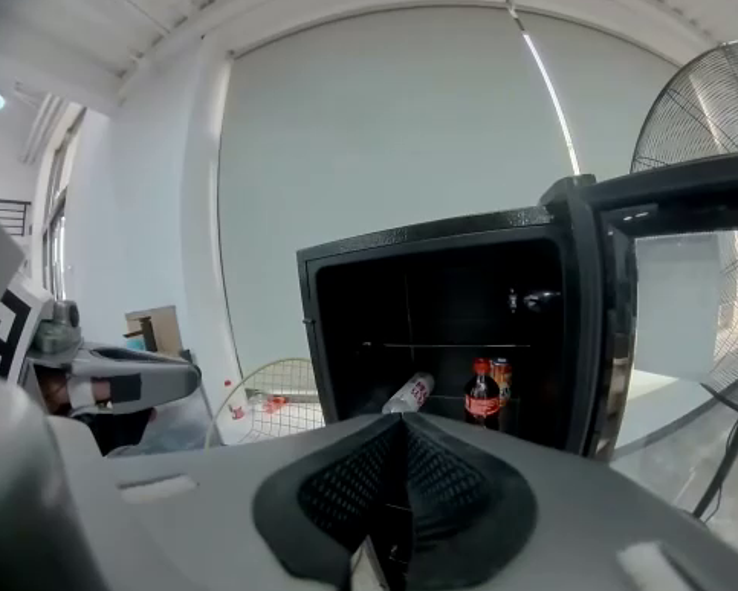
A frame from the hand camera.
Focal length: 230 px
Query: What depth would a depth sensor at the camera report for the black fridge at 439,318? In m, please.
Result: 0.568
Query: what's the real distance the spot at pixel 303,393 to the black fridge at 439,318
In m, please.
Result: 0.858
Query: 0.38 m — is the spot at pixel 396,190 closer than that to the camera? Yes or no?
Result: No
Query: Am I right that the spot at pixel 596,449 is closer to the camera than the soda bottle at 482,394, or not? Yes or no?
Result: Yes
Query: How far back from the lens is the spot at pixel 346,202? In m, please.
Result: 0.967
